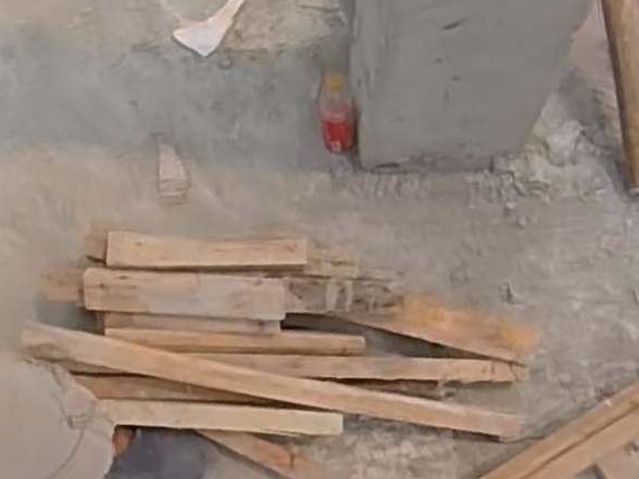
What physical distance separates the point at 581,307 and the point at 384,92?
523 millimetres

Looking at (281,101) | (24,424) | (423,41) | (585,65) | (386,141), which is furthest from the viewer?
(585,65)

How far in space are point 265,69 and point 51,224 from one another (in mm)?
512

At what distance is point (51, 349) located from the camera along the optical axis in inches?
44.95

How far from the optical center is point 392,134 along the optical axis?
142.3 centimetres

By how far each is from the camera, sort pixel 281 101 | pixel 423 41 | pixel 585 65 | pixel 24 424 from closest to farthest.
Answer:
pixel 24 424, pixel 423 41, pixel 281 101, pixel 585 65

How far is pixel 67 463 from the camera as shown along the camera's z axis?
81.2 centimetres

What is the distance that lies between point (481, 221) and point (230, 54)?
58.5 cm

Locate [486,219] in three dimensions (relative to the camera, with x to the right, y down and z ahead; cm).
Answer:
(30.3, -3.6, 152.3)

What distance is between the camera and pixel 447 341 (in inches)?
52.38

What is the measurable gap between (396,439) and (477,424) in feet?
0.46

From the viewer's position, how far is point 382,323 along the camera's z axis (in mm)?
1317

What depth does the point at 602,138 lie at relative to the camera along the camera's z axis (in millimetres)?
1600

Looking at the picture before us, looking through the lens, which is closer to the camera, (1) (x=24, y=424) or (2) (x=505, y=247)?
(1) (x=24, y=424)

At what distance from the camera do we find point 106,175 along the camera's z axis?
1532 mm

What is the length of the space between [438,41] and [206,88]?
52.2cm

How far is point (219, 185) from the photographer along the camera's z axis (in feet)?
5.05

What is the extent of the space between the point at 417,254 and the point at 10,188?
74.1 centimetres

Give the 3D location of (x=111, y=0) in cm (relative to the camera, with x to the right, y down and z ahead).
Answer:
(-41.2, -47.2, 168.3)

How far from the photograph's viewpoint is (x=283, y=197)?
1.54 meters

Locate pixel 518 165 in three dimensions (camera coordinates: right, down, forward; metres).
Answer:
(0.371, -0.137, 1.572)

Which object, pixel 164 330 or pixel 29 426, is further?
pixel 164 330

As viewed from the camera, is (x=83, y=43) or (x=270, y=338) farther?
(x=83, y=43)
